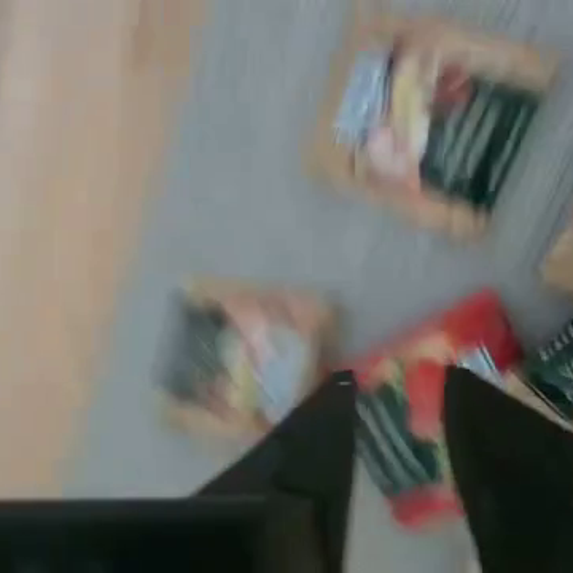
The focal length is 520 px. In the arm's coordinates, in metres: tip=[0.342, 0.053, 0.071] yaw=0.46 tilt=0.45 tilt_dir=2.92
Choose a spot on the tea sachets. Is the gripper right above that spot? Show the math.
Tea sachets: pixel (438, 120)
Spot straight below the gripper: (449, 334)
Error right in the image ≈ -0.005 m
Error up in the image ≈ 0.073 m
Image right, in the arm's axes = (cos(yaw), sin(yaw)) = (cos(0.46), sin(0.46)) = (0.896, 0.444)
Image up, in the arm's axes = (-sin(yaw), cos(yaw)) = (-0.444, 0.896)
Move = error right × image right + error up × image up = -0.005 × (0.896, 0.444) + 0.073 × (-0.444, 0.896) = (-0.037, 0.063) m
Goal = tip + move = (0.342, 0.053) + (-0.037, 0.063) = (0.305, 0.116) m
Length of the move = √((-0.037)² + 0.063²) = 0.073 m
Lined up (within 0.02 m)? 0.073 ≥ 0.02, so no
